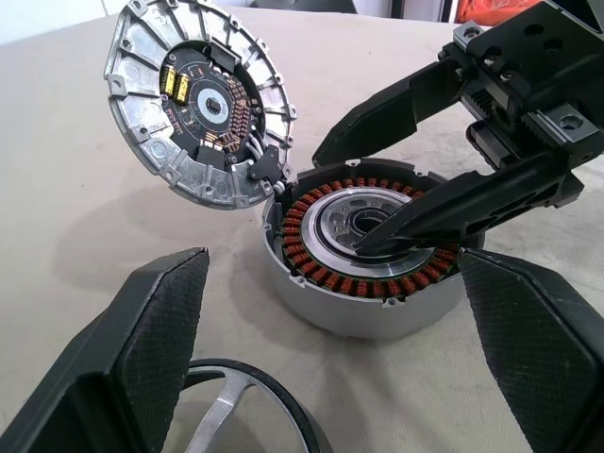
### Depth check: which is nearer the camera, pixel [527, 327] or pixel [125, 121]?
Pixel [527, 327].

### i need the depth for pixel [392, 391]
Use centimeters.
13.7 cm.

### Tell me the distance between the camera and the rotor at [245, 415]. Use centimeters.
13.1 cm.

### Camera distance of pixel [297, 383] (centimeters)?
14.1 cm.

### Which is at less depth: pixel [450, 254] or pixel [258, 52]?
Pixel [450, 254].

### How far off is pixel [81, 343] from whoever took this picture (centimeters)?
6.0 cm.

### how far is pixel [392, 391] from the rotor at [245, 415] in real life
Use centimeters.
5.4 cm.

